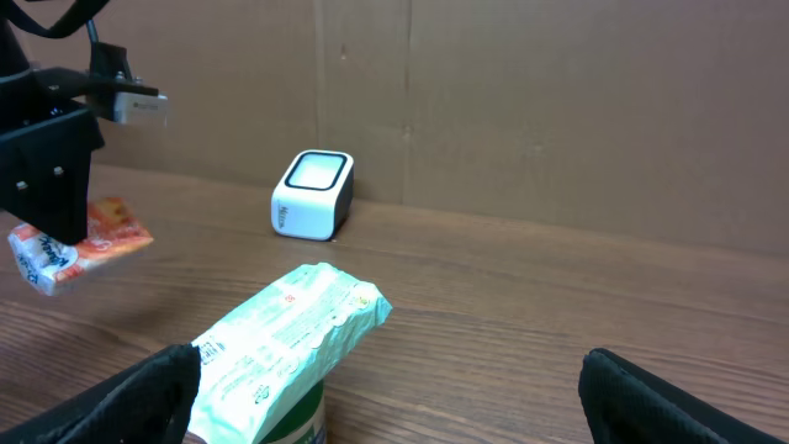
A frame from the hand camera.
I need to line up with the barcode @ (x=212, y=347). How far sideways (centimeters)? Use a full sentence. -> The arm's lateral step to align the jaws with the barcode @ (x=212, y=347) is 8.9 cm left.
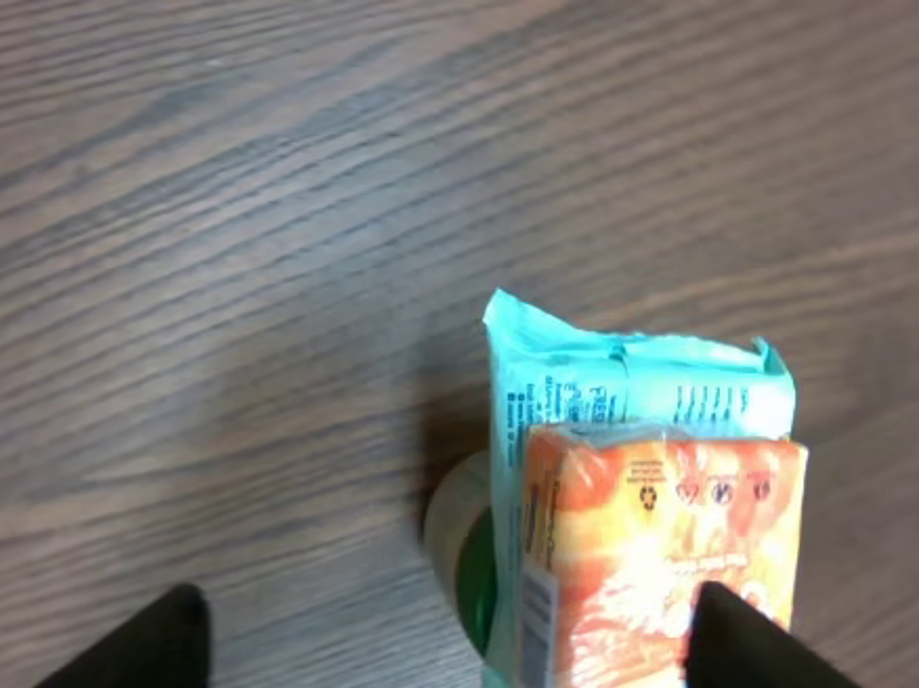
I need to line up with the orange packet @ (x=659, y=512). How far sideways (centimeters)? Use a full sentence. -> The arm's lateral step to align the jaws with the orange packet @ (x=659, y=512) is 4.4 cm right.
